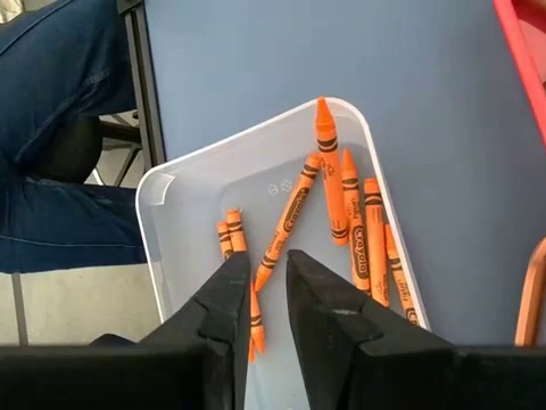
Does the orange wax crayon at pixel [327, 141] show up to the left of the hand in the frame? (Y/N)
N

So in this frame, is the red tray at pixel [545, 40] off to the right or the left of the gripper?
right

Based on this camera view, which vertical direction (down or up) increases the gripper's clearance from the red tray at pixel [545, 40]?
down

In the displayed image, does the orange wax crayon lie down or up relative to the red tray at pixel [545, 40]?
down

